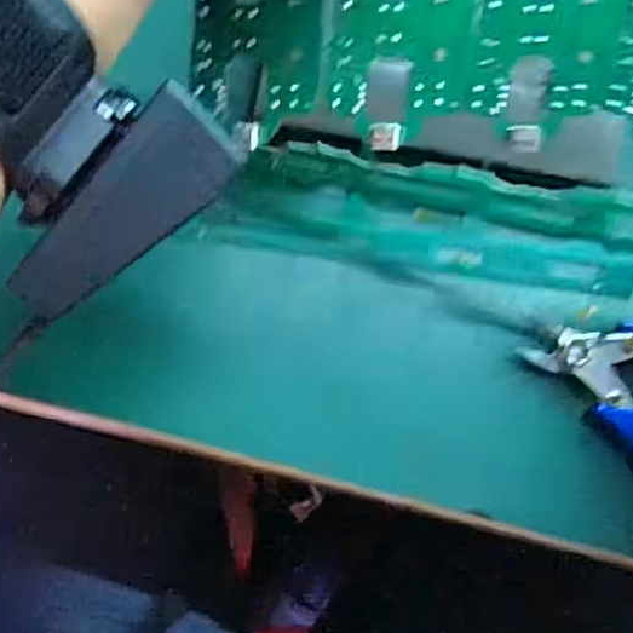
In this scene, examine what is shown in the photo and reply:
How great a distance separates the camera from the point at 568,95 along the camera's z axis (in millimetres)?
283

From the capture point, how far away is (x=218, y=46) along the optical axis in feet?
0.89

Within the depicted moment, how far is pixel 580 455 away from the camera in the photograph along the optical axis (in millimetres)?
320

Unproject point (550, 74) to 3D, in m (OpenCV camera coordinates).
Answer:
(0.076, -0.079, 0.282)

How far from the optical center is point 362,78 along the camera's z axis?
27.1 cm

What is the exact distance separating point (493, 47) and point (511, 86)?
0.01m

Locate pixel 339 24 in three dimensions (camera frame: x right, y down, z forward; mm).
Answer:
(5, -95, 268)

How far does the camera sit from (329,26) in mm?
268

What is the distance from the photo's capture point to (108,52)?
19.8cm

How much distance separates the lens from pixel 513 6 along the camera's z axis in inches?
10.84

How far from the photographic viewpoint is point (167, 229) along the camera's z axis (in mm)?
208

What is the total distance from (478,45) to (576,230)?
94mm

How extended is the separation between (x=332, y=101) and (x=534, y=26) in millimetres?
70

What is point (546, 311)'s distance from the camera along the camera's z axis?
32.4 centimetres

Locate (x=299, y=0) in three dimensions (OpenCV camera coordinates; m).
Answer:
(-0.009, -0.103, 0.268)

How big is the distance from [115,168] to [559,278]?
0.666ft

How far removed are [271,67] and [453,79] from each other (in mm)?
61

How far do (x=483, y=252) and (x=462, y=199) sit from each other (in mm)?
23
